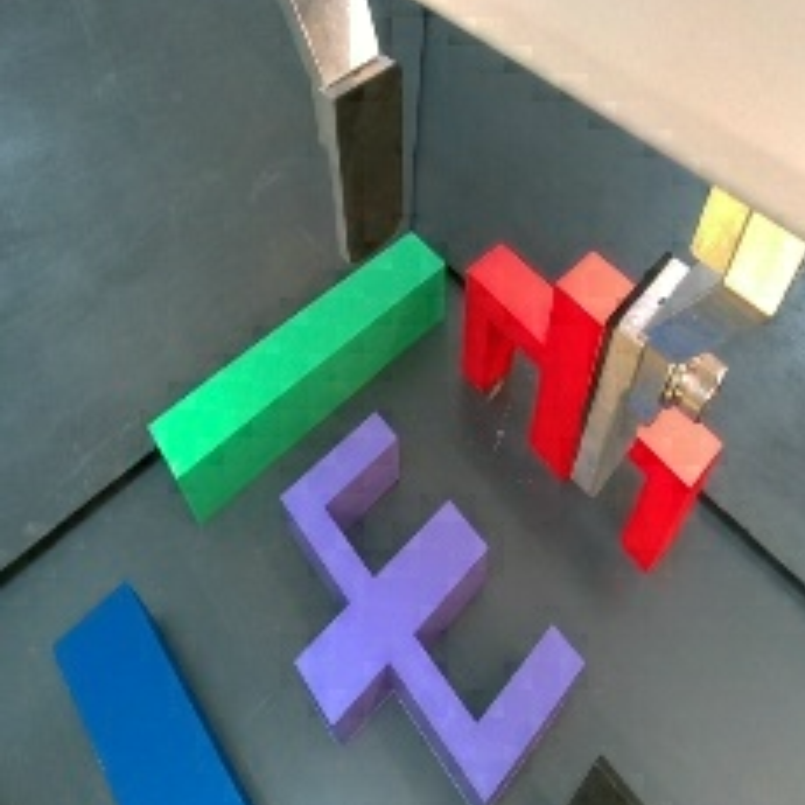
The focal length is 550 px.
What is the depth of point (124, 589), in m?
0.26
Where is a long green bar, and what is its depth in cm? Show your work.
Location: (222, 435)
Endpoints: (175, 475), (433, 254)
Size in the image = √((433 - 175)² + (475 - 254)²) = 340 px
Real size ≈ 19.6 cm
Distance from the camera = focal length × real size / size in the image = 550 × 19.6 / 340 = 31.7 cm
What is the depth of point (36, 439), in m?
0.30
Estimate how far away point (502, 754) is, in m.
0.24
